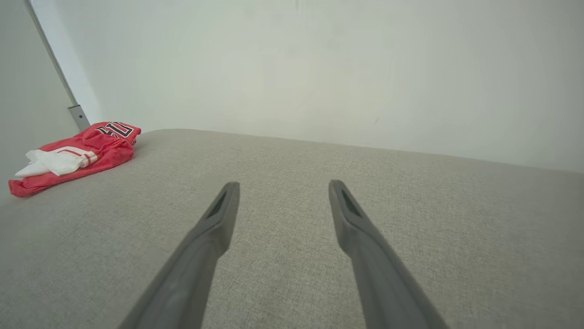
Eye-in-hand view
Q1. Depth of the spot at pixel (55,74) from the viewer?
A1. 31.1in

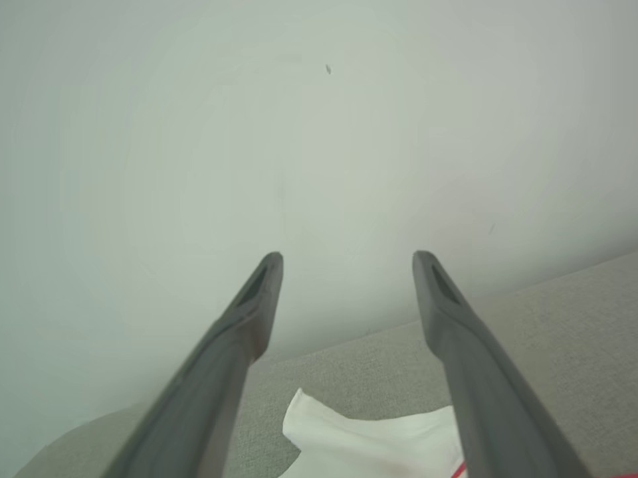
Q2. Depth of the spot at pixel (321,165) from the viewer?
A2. 14.6in

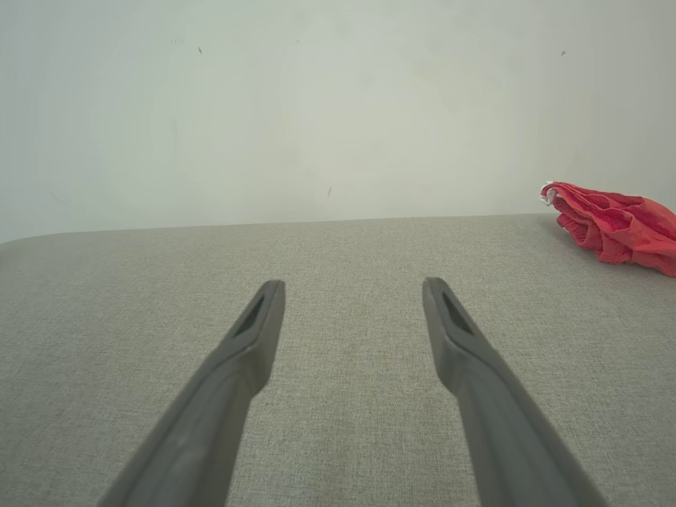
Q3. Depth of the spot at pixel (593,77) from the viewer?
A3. 20.2in

